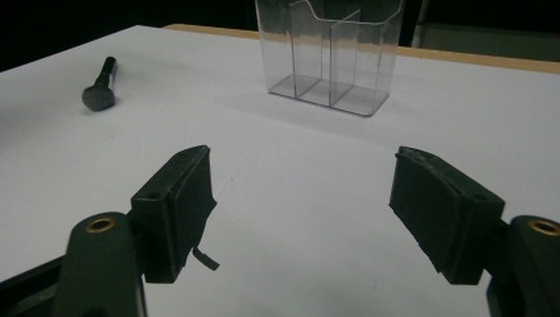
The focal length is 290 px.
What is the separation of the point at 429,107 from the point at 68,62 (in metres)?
0.555

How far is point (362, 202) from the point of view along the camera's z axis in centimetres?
19.6

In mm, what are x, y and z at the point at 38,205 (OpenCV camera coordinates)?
(-187, 37, 222)

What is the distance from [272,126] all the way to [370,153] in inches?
3.78

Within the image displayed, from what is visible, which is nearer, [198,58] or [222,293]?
[222,293]

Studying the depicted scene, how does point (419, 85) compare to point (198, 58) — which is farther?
point (198, 58)

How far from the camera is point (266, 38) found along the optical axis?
28.9 cm

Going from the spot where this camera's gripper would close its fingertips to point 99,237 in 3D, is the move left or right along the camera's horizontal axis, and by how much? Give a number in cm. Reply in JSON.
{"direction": "left", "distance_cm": 4.7}

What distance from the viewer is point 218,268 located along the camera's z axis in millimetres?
167

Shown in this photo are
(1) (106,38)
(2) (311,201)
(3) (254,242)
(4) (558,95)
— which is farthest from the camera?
(1) (106,38)

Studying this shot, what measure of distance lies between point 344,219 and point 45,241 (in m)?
0.202

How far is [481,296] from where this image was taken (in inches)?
5.59

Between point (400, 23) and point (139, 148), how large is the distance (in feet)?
0.862

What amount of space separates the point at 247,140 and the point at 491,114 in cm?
22.6

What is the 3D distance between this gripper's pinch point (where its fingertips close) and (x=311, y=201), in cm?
9.3

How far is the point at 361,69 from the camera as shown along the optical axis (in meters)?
0.247

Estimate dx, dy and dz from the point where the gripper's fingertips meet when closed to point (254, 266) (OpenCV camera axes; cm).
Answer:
(-2.3, 5.6, 5.4)

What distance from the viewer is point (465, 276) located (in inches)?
2.89

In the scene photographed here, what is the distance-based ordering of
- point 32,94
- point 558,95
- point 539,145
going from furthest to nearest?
point 32,94 → point 558,95 → point 539,145

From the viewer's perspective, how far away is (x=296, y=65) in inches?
11.18

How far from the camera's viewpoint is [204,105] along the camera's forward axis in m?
0.325

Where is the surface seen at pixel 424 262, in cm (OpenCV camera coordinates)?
(8.1, 5.8, 15.9)

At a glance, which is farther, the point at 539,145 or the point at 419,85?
the point at 419,85

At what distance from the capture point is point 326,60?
261mm

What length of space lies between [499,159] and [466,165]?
2.8cm

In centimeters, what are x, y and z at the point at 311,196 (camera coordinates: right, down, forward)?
(2.2, 2.7, 20.5)

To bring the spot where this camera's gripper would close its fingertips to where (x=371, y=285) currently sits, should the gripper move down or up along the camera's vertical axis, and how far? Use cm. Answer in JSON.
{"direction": "down", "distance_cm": 6.1}
